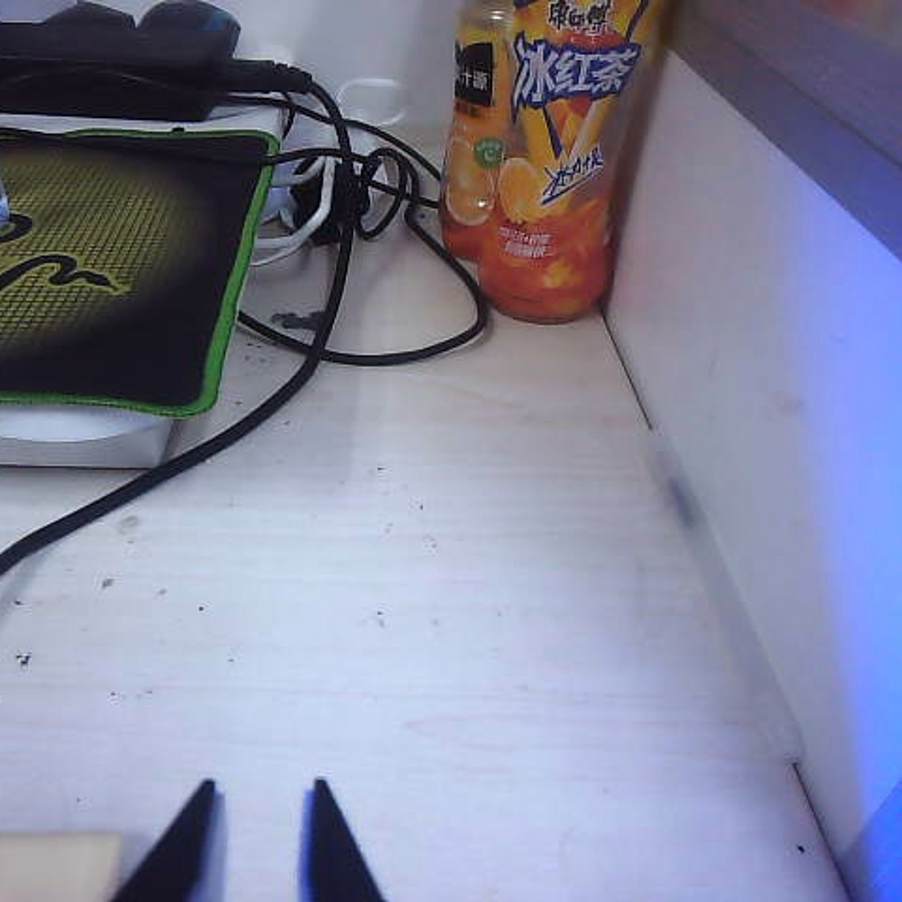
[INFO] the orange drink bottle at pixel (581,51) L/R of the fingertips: Right.
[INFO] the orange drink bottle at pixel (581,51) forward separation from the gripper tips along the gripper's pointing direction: 33.5 cm.
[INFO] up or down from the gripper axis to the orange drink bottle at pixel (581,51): Up.
